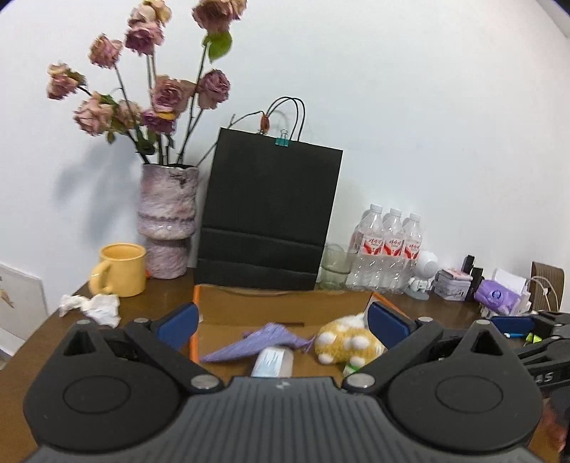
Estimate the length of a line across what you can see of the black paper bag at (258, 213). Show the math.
True size ≈ 24.9 cm
Edges: (205, 204), (328, 226)
Size in pixels = sqrt((328 - 205)^2 + (226 - 204)^2) = 125 px
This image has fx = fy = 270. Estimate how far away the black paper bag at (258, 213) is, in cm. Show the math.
Distance = focal length * true size / size in pixels = 270 * 24.9 / 125 = 53.8 cm
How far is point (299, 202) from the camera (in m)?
0.52
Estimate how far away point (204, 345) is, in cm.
35.7
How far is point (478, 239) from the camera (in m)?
0.74
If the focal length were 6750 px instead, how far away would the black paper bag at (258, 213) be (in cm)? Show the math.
Distance = focal length * true size / size in pixels = 6750 * 24.9 / 125 = 1344.6 cm
